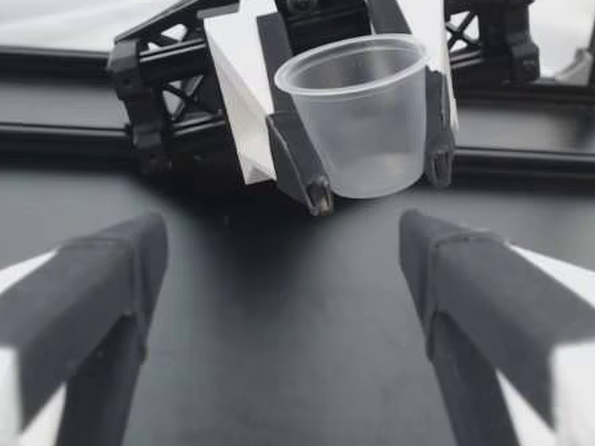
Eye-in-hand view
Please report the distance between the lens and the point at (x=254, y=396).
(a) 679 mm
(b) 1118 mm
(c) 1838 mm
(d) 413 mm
(d)
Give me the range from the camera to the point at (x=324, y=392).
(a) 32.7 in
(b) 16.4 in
(b)
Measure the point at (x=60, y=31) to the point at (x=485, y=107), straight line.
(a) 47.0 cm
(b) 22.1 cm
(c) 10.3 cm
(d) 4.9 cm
(a)
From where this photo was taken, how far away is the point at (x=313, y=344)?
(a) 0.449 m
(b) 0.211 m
(a)
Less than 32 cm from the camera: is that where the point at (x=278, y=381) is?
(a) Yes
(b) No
(b)
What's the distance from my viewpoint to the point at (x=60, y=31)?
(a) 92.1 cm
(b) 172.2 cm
(a)
